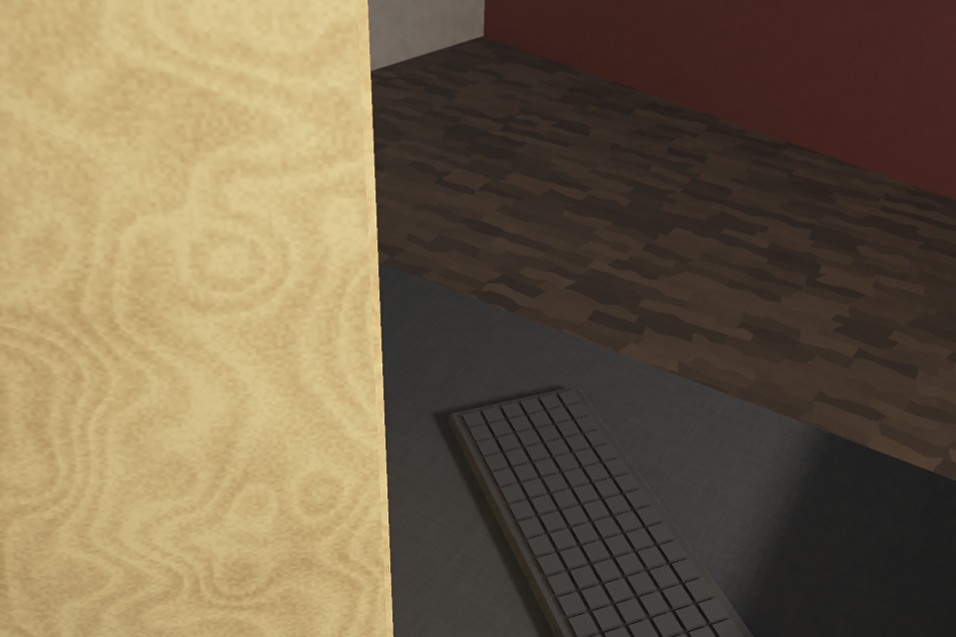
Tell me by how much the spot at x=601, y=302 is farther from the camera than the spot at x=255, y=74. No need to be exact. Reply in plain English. 2.4 metres, approximately.
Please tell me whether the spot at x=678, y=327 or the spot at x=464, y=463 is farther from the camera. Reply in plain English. The spot at x=678, y=327, I'd say.
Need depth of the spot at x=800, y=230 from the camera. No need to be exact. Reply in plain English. Looks like 3.1 metres.
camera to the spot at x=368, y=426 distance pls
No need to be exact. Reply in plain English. 0.4 metres.
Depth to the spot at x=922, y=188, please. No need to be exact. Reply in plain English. It's 3.3 metres away.
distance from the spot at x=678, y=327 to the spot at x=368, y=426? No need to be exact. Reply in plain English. Approximately 2.3 metres.
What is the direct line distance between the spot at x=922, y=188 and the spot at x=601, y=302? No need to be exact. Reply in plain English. Estimated: 1.5 metres.
